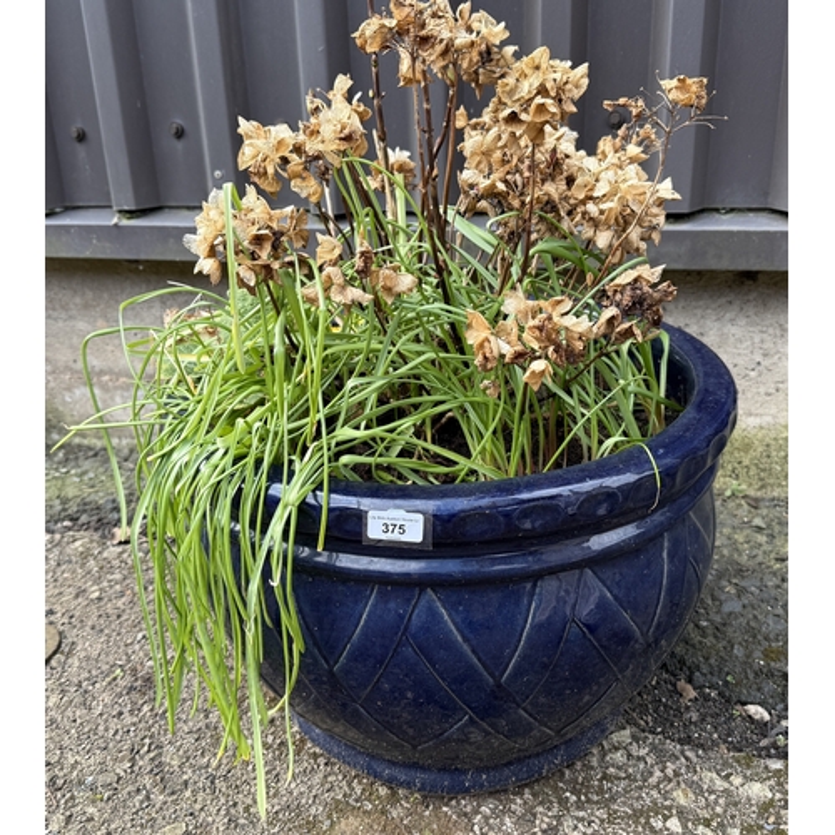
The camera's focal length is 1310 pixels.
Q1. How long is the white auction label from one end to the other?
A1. 4.4 centimetres

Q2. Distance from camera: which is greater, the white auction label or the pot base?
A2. The pot base

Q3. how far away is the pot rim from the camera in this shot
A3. 102.4 centimetres

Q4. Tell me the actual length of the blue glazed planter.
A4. 43.5 centimetres

